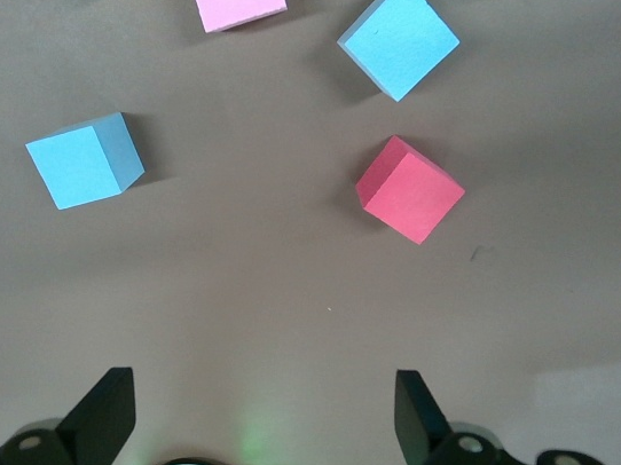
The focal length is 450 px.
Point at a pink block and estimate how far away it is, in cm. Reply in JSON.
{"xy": [405, 190], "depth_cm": 36.4}
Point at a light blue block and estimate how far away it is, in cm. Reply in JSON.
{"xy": [399, 38], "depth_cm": 31.5}
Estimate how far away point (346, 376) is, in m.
0.53
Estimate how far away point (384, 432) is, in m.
0.56
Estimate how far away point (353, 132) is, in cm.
40.5
